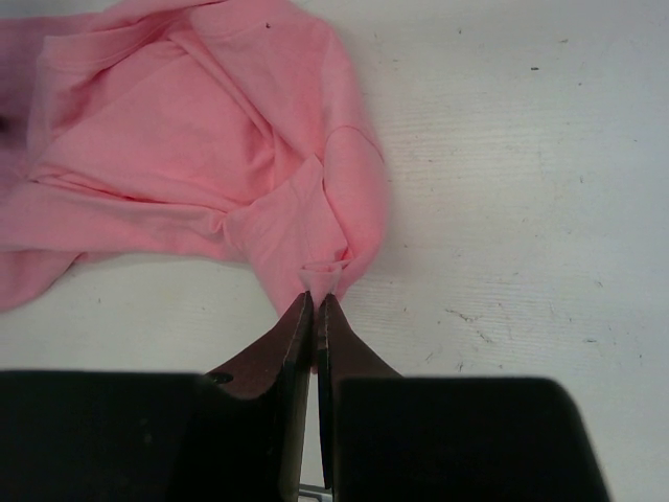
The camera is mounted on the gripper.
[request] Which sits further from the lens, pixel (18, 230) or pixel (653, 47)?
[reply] Pixel (18, 230)
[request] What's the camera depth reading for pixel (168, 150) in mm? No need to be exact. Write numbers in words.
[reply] Two hundred seventy-eight millimetres
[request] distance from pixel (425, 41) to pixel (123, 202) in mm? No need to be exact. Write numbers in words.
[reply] Two hundred twenty-seven millimetres
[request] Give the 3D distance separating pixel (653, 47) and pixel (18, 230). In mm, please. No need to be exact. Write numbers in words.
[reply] Four hundred twenty-six millimetres
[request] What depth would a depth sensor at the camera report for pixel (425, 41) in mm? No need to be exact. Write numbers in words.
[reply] Two hundred fifty-nine millimetres
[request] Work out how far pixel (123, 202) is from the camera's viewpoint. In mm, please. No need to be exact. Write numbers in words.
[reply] Two hundred seventy-nine millimetres
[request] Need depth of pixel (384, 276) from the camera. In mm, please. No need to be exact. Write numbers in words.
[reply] Two hundred eighty-three millimetres
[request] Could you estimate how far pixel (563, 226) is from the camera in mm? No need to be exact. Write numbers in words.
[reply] Two hundred fifty-four millimetres
